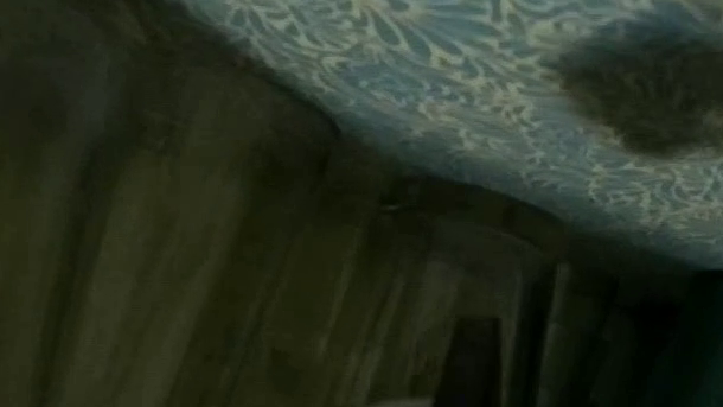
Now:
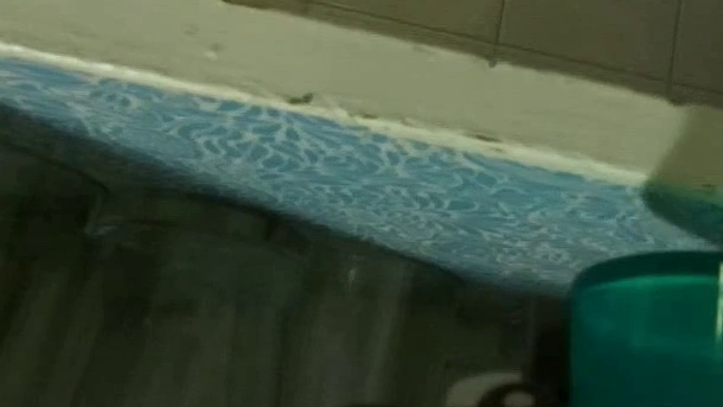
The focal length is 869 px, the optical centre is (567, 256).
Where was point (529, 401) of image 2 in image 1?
on the gripper
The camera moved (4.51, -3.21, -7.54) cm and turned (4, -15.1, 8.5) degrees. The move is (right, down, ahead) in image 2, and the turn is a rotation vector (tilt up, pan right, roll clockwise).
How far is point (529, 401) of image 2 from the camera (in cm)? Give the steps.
Same point in image 1: it moves with the camera, so can't triangulate
Depth by eye ≈ 12.3 cm
